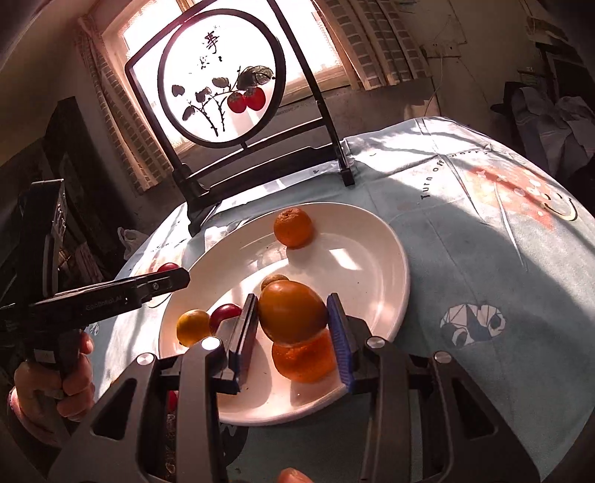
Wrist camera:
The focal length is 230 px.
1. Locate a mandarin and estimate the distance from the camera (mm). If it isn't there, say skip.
303,357, 130 mm
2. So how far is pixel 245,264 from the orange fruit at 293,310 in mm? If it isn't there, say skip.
197
